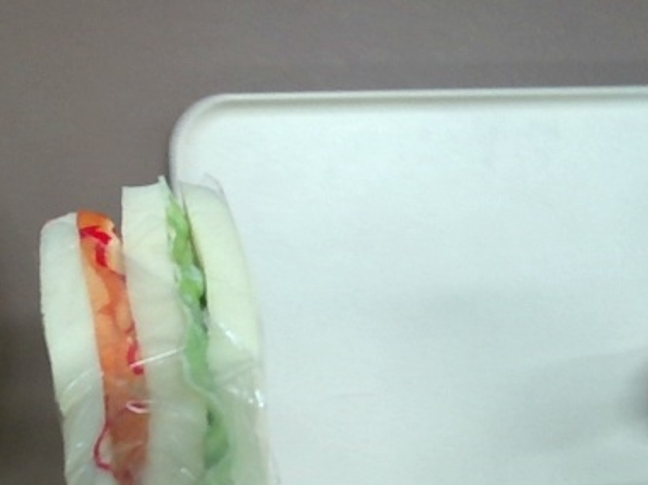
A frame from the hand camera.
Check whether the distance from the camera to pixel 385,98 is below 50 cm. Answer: Yes.
